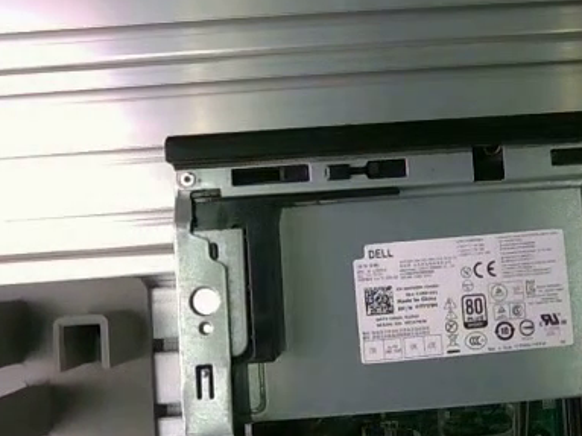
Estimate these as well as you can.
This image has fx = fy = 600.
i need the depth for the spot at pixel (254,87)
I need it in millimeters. Roughly 385 mm
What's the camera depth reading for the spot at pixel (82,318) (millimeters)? Roughly 340 mm
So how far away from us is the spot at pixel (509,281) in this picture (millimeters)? Roughly 210 mm
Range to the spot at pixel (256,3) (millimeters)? Roughly 388 mm
